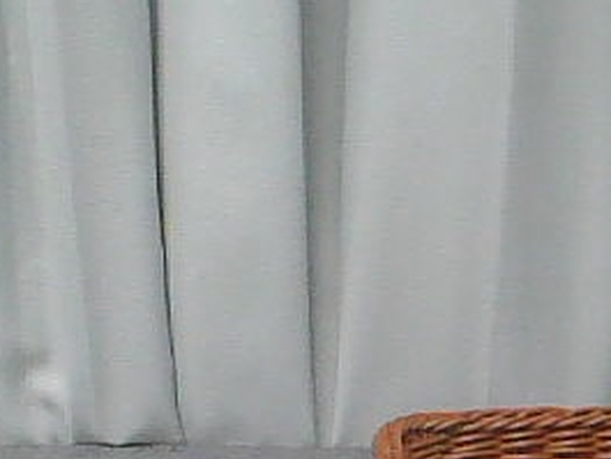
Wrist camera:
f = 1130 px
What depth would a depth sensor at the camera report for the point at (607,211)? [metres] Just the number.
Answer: 0.637
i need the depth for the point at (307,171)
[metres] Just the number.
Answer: 0.644
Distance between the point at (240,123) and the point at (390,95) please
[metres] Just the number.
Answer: 0.083
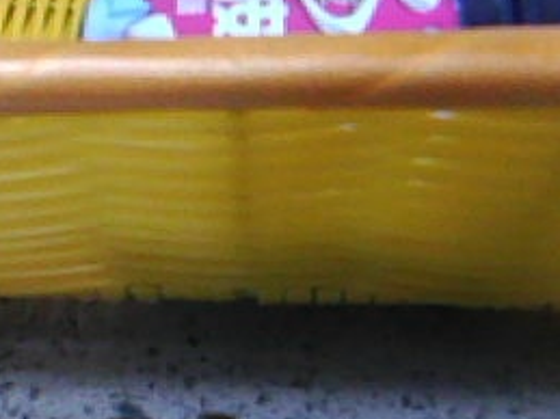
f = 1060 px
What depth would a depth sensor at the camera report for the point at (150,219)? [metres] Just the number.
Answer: 0.156
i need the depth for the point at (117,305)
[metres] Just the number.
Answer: 0.195
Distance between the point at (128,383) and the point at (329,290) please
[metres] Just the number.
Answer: 0.038
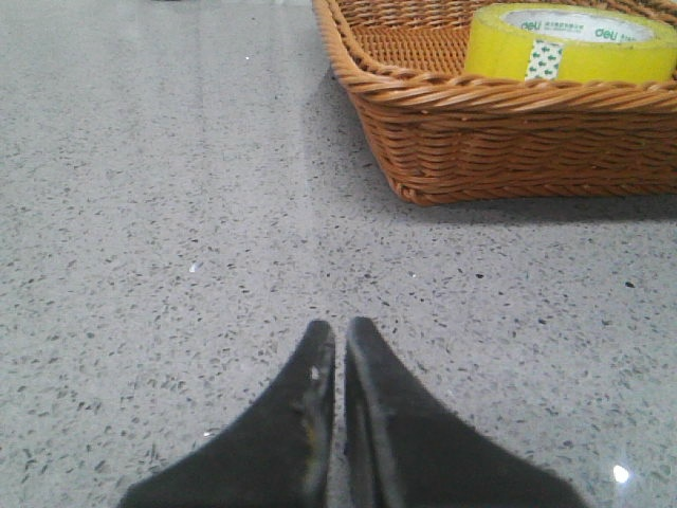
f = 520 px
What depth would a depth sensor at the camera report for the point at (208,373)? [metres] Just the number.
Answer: 0.164
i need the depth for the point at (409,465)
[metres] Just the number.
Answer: 0.059
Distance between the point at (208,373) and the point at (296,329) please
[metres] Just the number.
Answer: 0.033
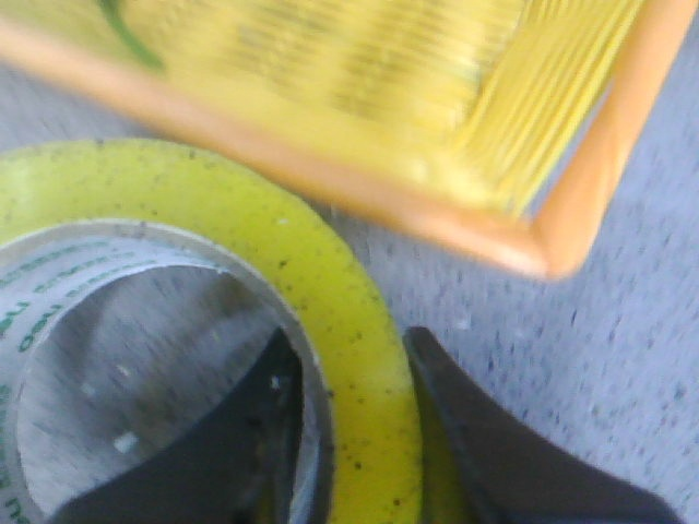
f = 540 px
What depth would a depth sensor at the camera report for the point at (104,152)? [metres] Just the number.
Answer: 0.092
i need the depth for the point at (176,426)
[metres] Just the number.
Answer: 0.178
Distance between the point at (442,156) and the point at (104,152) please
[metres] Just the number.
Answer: 0.105
